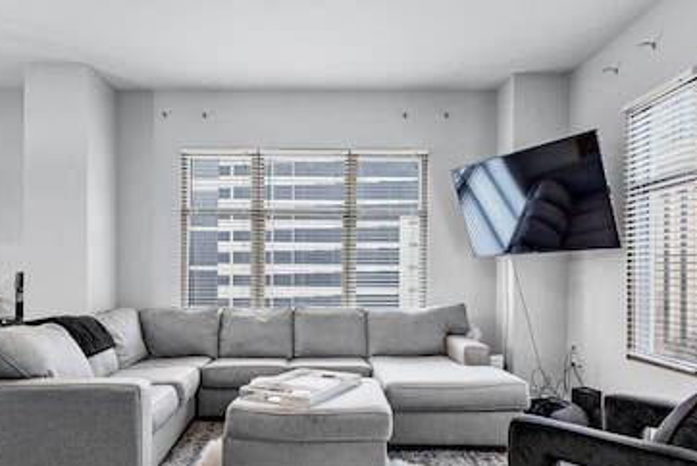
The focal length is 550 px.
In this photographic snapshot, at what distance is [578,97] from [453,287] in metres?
1.83

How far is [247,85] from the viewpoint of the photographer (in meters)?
4.84

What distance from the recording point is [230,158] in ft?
16.3

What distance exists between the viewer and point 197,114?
494 cm

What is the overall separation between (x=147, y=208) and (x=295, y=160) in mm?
1411

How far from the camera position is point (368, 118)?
5060mm

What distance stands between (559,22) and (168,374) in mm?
3426

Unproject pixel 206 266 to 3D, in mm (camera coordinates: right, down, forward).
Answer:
(-1300, 315, 4904)

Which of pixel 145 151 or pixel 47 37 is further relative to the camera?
pixel 145 151

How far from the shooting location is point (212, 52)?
4.11m

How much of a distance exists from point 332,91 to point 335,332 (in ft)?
7.04

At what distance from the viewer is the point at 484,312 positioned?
5.00m

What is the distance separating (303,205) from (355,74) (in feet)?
3.94

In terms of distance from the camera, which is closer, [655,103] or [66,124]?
[655,103]

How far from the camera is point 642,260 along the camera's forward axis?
3.64 meters

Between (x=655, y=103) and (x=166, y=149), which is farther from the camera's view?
(x=166, y=149)

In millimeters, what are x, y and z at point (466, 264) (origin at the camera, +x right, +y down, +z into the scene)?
(1045, 300, 5019)

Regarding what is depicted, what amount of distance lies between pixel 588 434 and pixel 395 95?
12.6ft

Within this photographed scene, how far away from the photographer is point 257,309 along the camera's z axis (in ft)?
15.5

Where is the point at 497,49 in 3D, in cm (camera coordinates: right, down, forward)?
(107, -132, 421)

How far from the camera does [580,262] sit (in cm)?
443
